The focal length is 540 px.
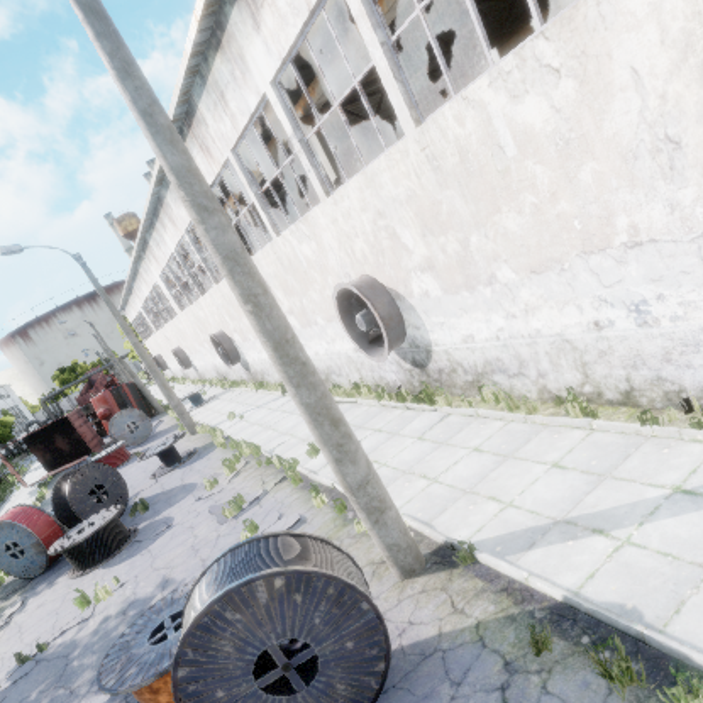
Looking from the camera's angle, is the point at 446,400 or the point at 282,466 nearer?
the point at 446,400

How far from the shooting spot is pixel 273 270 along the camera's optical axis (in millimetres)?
18749

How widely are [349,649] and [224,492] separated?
1049 cm

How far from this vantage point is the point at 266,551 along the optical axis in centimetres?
537

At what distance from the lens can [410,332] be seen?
43.2ft

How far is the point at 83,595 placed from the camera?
38.9 feet

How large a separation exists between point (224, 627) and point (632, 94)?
7100 millimetres

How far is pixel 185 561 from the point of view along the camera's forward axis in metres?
11.7

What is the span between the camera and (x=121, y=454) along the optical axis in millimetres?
27746

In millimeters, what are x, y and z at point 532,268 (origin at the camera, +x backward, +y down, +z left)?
(-8806, -1301, -2951)

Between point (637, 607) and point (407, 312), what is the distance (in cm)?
877

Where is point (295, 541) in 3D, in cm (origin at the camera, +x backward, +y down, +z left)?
(-560, 203, 59)

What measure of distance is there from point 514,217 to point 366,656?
262 inches

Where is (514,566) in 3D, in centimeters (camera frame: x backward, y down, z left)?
(-606, 256, -193)

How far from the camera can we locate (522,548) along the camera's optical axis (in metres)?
6.52

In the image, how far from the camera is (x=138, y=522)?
53.8 feet

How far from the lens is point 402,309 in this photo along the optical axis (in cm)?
1294

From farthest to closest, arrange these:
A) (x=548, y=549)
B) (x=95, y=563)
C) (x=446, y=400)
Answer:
(x=95, y=563) > (x=446, y=400) > (x=548, y=549)

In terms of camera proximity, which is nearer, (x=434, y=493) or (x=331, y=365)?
(x=434, y=493)

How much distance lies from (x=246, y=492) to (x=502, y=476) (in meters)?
7.81

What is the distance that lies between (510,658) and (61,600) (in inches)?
489

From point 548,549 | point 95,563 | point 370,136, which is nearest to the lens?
point 548,549

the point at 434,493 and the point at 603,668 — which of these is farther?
the point at 434,493
